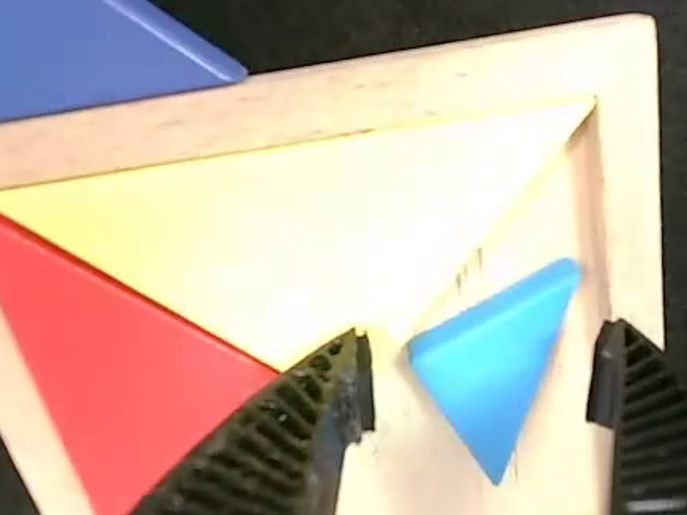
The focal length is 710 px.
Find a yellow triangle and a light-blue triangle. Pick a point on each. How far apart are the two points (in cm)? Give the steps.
Yellow triangle: at (293, 229), depth ~ 12.4 cm
Light-blue triangle: at (495, 361), depth ~ 13.7 cm
Difference across the image ~ 4.4 cm
Depth difference = 13.7 - 12.4 = 1.3 cm
Straight-line distance = sqrt(difference across the image**2 + depth difference**2) = sqrt(4.4**2 + 1.3**2) = 4.6 cm
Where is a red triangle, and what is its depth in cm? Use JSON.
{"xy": [81, 347], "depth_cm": 12.7}
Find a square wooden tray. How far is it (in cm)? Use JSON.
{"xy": [412, 70], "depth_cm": 11.5}
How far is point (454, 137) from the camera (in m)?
0.12
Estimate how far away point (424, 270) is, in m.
0.13
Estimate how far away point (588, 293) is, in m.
0.14
